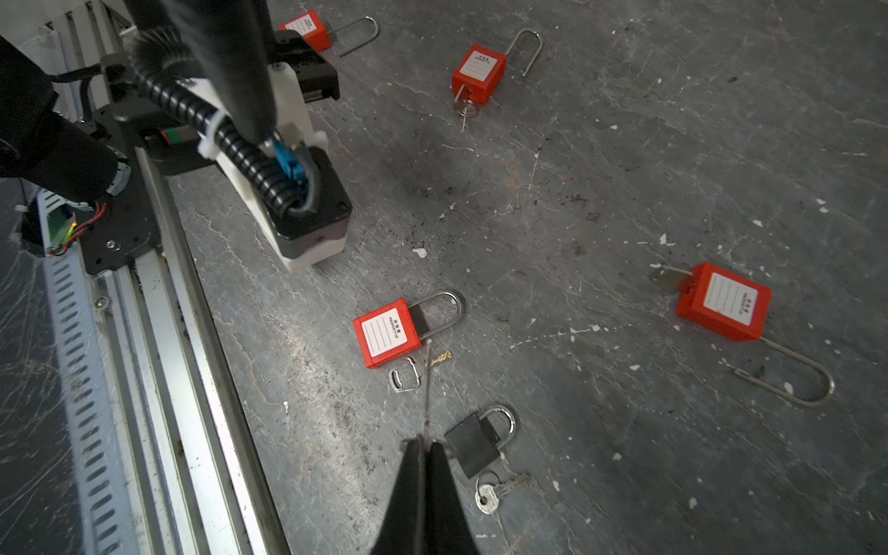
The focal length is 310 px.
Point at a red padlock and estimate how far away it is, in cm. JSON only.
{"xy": [390, 338], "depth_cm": 24.3}
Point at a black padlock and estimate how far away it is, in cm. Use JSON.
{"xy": [473, 438], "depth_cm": 22.5}
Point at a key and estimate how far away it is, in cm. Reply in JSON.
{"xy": [488, 494], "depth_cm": 22.2}
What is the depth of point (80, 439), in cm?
26.4
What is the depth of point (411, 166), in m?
0.31
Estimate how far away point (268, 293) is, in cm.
28.7
